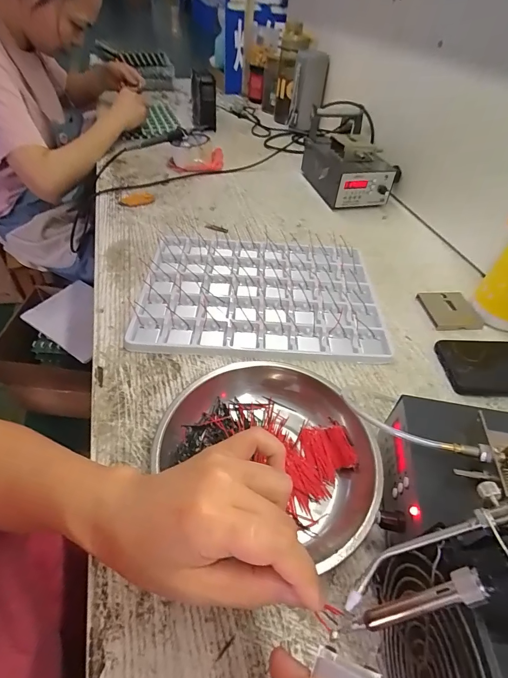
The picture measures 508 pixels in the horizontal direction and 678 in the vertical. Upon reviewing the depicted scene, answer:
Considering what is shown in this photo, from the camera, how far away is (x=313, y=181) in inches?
28.72

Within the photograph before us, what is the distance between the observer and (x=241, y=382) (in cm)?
35.7

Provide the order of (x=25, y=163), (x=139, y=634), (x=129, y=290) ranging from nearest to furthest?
(x=139, y=634)
(x=129, y=290)
(x=25, y=163)

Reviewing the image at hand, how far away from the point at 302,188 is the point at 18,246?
2.420 ft

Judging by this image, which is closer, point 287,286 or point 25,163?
point 287,286

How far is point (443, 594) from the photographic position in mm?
151

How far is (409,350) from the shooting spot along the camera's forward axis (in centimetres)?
42.9

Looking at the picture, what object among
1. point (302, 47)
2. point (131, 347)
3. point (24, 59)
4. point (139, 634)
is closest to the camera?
point (139, 634)

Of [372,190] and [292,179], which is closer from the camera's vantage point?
[372,190]

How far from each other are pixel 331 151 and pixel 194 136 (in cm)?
29.6

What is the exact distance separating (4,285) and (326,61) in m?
1.26

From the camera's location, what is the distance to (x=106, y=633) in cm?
23.9

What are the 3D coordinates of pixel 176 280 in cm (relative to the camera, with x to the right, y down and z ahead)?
(-10.7, -8.0, 49.1)

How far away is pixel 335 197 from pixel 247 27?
84.3 cm

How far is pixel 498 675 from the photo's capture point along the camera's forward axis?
5.70 inches

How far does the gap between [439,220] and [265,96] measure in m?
0.74

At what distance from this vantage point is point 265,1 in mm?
1118

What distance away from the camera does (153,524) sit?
0.18 metres

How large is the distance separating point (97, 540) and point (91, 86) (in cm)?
120.2

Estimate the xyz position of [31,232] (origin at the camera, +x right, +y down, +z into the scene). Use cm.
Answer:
(-56.2, -26.8, 89.7)

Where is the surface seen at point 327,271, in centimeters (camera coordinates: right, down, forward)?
(10.8, -9.9, 52.0)

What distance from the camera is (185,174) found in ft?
2.40

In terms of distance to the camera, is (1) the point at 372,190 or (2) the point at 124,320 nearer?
(2) the point at 124,320
